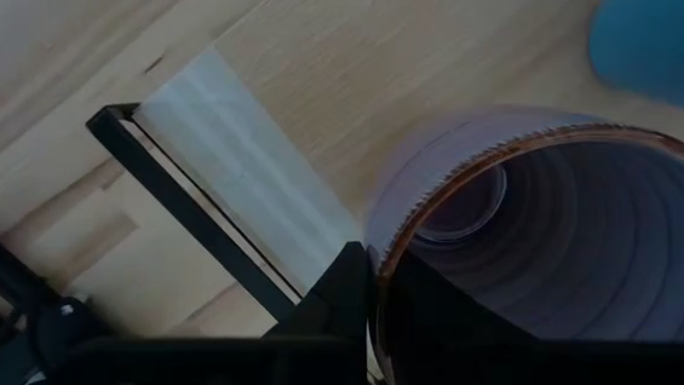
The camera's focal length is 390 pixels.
- Please report the distance between the lens and the white strip at (242, 171). I need it in cm. Say it as you would aloud.
- Nineteen centimetres
- Depth to pixel (367, 70), please. I need it in cm. Say it as you would aloud.
- Eighteen centimetres
- How far into the scene is pixel (277, 190), counting from the camera? I need it in cm. Say it as you would aloud.
- Nineteen centimetres
- How far apart are pixel (155, 243) and the white strip at (242, 171) in real space, point to point? I need it in cm. Say it as you would aloud.
- Twenty centimetres
- How far is pixel (155, 243) from where the picture was taken? I need it in cm. Say it as you would aloud.
- Thirty-four centimetres
- Estimate the camera's range to pixel (4, 52). I need it in cm. Say it as you would aloud.
- Twenty-nine centimetres
- Which is farther away in this picture, pixel (13, 145) or pixel (392, 139)?
- Pixel (13, 145)
